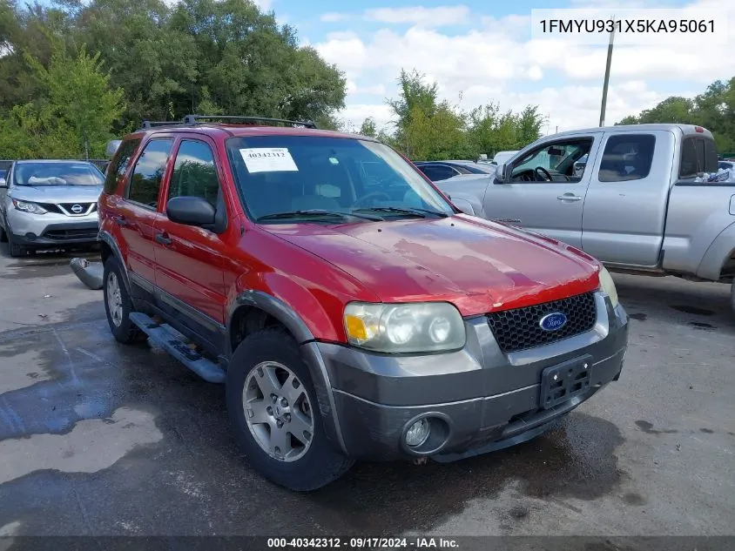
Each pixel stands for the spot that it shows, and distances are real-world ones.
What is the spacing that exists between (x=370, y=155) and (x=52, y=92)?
74.9ft

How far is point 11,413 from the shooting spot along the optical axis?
380cm

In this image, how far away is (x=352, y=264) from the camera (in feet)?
8.49

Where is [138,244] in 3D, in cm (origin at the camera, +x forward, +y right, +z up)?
(446, -175, 24)

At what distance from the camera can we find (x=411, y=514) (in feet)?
8.93

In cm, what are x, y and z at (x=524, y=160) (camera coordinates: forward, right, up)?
(702, 189, 138)

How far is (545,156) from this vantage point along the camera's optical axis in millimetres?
7095

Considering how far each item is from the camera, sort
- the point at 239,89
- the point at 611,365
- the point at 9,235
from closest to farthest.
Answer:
the point at 611,365
the point at 9,235
the point at 239,89

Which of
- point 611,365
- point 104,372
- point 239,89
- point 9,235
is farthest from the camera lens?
point 239,89

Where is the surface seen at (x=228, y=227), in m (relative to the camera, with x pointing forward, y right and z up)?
(3.19, -0.76, 0.26)

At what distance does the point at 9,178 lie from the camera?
1053 cm

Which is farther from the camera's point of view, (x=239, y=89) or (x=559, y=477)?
(x=239, y=89)

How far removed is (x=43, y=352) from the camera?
5.02 m

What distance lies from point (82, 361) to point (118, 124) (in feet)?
113

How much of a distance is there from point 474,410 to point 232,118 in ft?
10.4

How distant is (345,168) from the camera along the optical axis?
3.78 meters

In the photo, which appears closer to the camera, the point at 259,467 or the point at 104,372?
the point at 259,467

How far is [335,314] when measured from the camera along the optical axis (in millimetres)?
2443

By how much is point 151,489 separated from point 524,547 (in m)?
1.81

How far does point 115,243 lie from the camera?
4928 mm

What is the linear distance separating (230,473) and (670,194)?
4.94 metres

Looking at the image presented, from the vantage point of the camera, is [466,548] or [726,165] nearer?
[466,548]

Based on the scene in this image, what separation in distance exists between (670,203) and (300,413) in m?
4.66
